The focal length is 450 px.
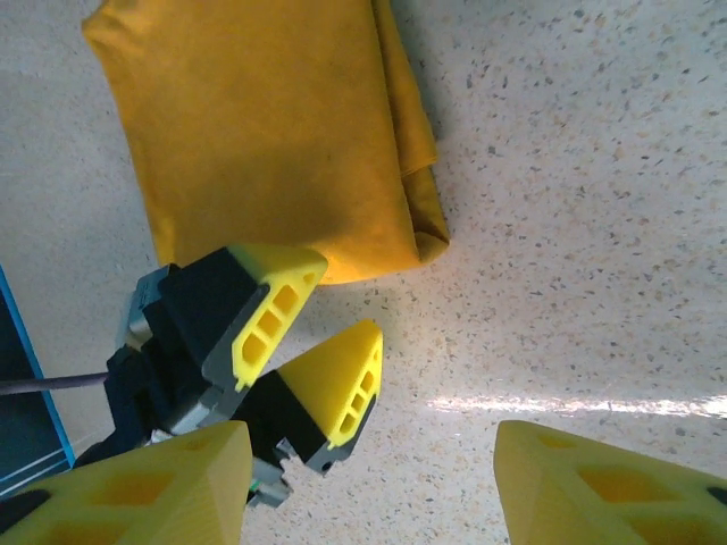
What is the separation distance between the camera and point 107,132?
37.4 centimetres

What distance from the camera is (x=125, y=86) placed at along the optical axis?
30.1cm

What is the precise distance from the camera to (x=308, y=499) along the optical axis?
0.346 metres

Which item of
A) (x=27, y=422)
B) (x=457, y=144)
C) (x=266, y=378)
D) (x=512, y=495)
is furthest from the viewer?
(x=27, y=422)

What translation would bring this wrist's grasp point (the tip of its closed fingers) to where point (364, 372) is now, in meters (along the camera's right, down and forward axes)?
(-0.002, 0.014, 0.132)

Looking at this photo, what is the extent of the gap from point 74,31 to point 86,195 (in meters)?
0.142

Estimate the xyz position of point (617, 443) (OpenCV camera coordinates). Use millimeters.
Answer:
(114, 76, 200)

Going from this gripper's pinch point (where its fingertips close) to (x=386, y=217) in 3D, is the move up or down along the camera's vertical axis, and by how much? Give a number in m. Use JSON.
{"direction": "up", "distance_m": 0.063}

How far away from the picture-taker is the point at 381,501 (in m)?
0.299

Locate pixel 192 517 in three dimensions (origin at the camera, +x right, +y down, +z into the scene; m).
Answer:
(-0.026, 0.036, 0.065)

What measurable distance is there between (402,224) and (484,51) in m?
0.082

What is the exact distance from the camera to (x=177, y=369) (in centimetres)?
16.2

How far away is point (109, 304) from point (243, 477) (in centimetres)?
43.8

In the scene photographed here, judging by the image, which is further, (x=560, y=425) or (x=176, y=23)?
(x=176, y=23)

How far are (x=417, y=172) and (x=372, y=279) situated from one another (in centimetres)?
7.1

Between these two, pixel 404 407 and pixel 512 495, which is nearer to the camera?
pixel 512 495

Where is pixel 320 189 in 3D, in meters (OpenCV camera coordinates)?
(-0.023, -0.046, 0.231)

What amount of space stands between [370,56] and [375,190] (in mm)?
59

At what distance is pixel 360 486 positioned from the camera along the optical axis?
30.7 cm

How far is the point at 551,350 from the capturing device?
0.678 ft

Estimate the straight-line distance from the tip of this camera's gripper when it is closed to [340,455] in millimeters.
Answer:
136

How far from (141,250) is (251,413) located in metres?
0.237

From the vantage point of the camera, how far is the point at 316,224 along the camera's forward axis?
0.236 meters

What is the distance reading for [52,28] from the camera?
381 millimetres

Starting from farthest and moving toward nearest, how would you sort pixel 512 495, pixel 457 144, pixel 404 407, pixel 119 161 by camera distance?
pixel 119 161 > pixel 404 407 > pixel 457 144 > pixel 512 495

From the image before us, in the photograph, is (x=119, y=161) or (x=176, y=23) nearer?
(x=176, y=23)

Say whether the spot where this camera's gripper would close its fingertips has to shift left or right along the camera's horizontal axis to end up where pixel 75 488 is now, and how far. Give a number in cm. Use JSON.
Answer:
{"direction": "left", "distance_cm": 4.4}
